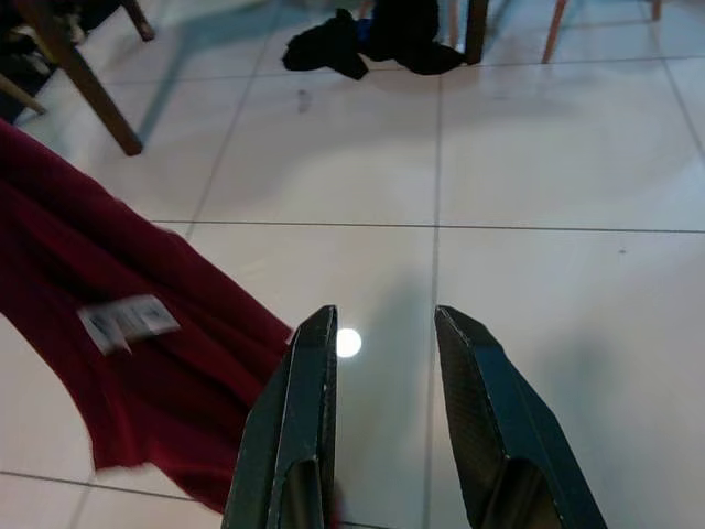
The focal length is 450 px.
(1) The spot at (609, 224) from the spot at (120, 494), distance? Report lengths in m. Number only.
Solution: 1.045
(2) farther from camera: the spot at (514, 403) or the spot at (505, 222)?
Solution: spot at (505, 222)
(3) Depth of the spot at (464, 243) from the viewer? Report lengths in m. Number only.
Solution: 0.928
